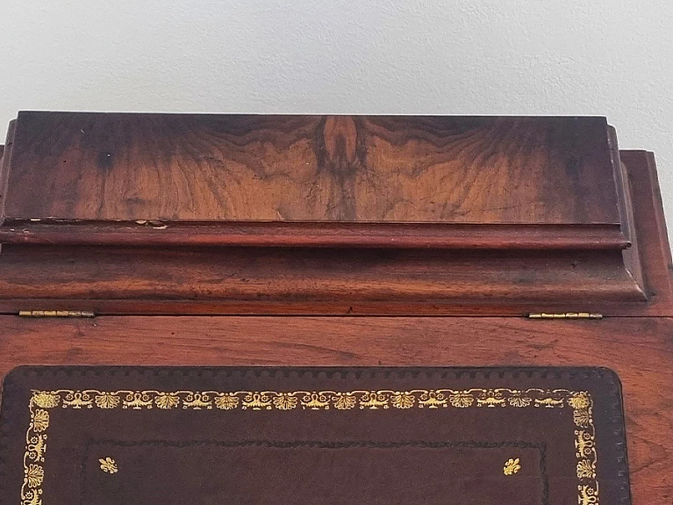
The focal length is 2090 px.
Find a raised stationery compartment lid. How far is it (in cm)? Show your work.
Position in the image: (310, 179)
Edges: (0, 179), (619, 183)
Span in pixels = sqrt((619 - 0)**2 + (183 - 179)**2) = 619 px
Actual span ~ 43.0 cm
Depth = focal length * actual span / span in pixels = 2090 * 43.0 / 619 = 145.2 cm
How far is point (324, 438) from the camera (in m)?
1.425
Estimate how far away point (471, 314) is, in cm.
145.9
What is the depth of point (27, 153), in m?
1.453
